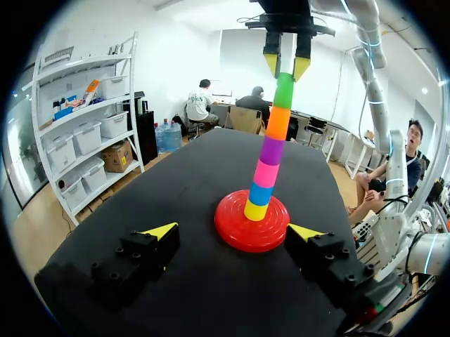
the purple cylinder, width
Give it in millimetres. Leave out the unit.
33

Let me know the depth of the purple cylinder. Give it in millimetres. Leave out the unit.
216

